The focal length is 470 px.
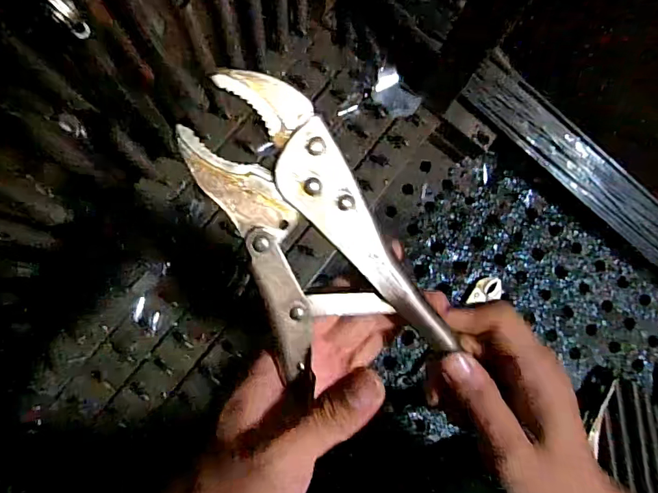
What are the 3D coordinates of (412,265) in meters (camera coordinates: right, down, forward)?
(0.144, 0.033, 0.796)

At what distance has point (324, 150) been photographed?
21.4 cm

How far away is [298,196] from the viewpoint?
0.215 m

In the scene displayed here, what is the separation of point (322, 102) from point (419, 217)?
253mm

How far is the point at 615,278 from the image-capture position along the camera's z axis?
31.16 inches

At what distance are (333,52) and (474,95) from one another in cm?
22.8

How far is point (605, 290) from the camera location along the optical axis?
0.792 m

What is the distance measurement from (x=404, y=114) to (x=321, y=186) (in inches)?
21.96

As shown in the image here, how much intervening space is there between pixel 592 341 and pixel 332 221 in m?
0.743

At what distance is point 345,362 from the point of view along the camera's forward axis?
29.2 centimetres

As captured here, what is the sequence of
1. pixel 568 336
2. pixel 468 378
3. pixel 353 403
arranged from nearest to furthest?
pixel 353 403 < pixel 468 378 < pixel 568 336

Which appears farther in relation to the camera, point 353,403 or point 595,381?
point 595,381

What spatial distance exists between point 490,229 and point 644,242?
0.240 meters

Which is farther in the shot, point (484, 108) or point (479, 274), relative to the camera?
point (479, 274)

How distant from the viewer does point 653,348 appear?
30.43 inches

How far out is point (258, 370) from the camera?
0.239m

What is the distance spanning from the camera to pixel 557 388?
25.6 centimetres

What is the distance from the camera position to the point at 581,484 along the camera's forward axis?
0.260 meters

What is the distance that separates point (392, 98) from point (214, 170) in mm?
569

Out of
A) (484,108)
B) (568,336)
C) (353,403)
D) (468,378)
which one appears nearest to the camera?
(353,403)

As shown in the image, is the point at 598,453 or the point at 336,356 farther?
the point at 598,453

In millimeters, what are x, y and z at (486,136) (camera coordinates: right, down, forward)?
(248, -173, 723)

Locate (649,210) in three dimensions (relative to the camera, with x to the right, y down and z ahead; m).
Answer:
(0.516, -0.058, 0.724)
